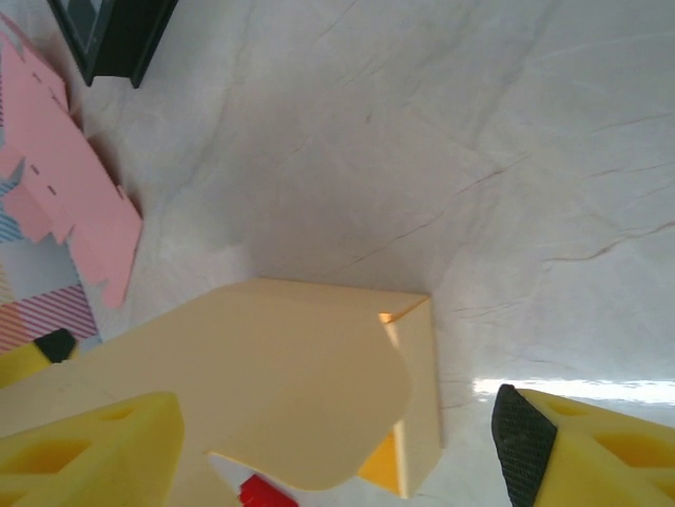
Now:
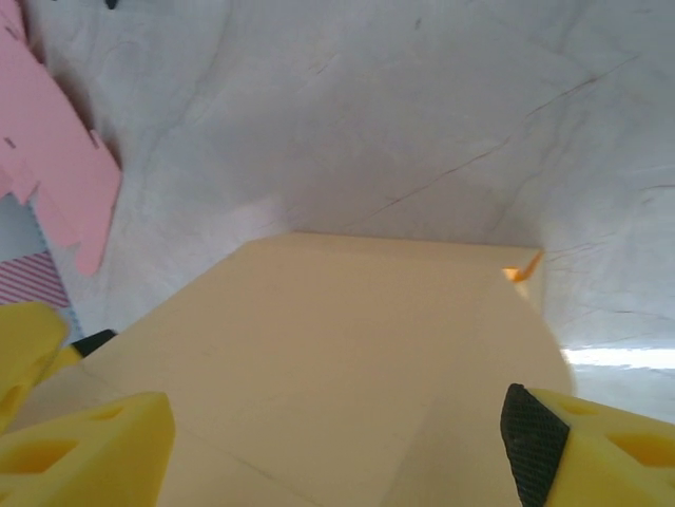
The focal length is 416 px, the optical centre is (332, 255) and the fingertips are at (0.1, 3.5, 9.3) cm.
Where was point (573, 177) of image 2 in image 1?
[492, 248]
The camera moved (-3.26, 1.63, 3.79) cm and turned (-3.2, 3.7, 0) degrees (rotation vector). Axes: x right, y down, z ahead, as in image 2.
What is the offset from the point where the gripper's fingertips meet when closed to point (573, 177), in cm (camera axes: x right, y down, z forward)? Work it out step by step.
In image 1: (492, 248)
Lens distortion: small
Corrected for the turn = (492, 248) rotated by (3.2, -3.7, 0) degrees = (462, 225)
Parallax in x = 462 − 573 = -111 px
Pixels from centre = 462 − 332 = 130 px
Depth = (focal length × move right − pixels from centre × move ahead) / parallax = (416 × (-3.26) − 130 × 3.79) / (-111) = (-1356.16 − 492.7) / (-111) = -1848.86 / (-111) = 16.7 cm
Right of the camera = (x − centre x) × depth / focal length = (573 − 332) × 16.7 / 416 = 9.7 cm
Down from the camera = (y − centre y) × depth / focal length = (177 − 255) × 16.7 / 416 = -3.1 cm
From the fingertips = (right, down, depth) − fingertips = (9.7, -3.1, 16.7) − (0.1, 3.5, 9.3) = (9.6, -6.6, 7.4) cm
If I closed now, would that point be between the fingertips? no
